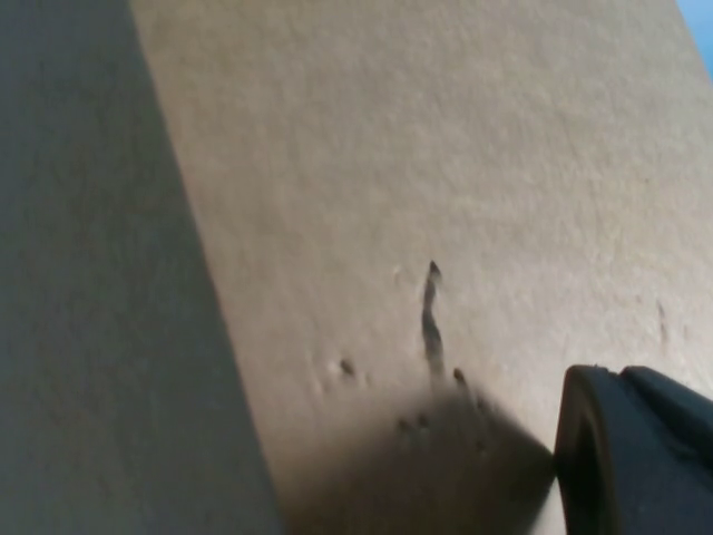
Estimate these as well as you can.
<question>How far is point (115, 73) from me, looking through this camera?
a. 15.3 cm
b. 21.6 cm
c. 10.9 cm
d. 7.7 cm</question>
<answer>c.</answer>
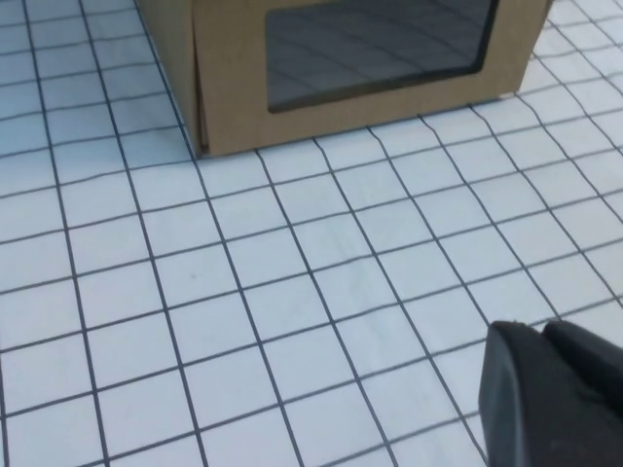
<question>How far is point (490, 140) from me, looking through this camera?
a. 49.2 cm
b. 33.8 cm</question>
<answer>a.</answer>
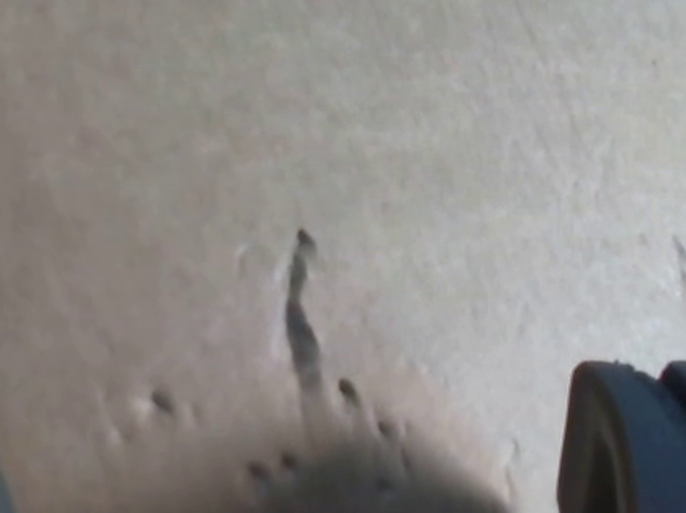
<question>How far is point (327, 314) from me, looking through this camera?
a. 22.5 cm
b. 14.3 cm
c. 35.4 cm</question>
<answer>b.</answer>
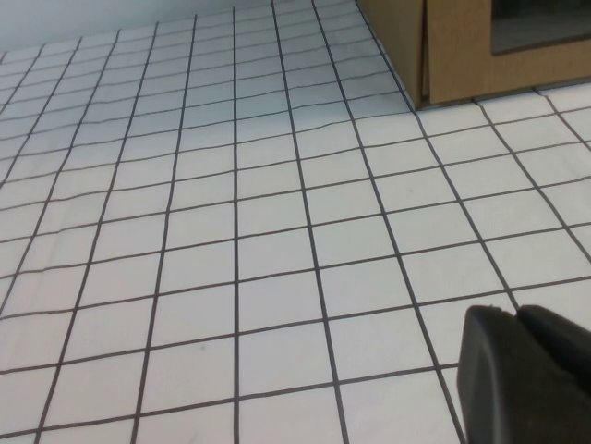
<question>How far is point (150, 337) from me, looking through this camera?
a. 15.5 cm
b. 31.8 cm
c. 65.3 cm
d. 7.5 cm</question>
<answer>b.</answer>
